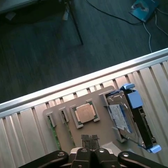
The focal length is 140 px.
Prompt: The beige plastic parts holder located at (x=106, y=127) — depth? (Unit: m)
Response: The camera's distance to the beige plastic parts holder located at (x=106, y=127) comes out to 0.37 meters.

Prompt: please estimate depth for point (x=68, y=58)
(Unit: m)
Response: Point (x=68, y=58) lies at roughly 1.29 meters from the camera.

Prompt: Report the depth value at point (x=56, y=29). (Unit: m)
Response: Point (x=56, y=29) appears at a camera distance of 1.34 meters.

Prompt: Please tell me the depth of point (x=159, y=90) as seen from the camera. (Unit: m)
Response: Looking through the camera, point (x=159, y=90) is about 0.41 meters away.

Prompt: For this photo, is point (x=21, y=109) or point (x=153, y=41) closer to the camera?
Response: In the comparison between point (x=21, y=109) and point (x=153, y=41), the closer to the camera is point (x=21, y=109).

